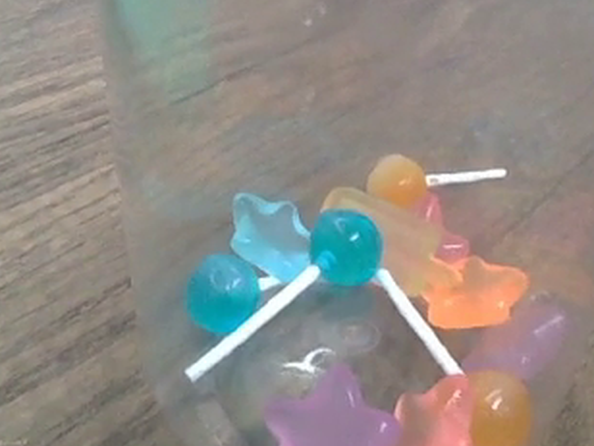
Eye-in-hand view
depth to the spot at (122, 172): 18.8 centimeters.
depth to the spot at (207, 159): 19.2 centimeters.
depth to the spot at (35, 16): 26.3 centimeters.
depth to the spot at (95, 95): 22.1 centimeters.
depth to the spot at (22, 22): 25.8 centimeters.
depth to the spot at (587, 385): 13.9 centimeters.
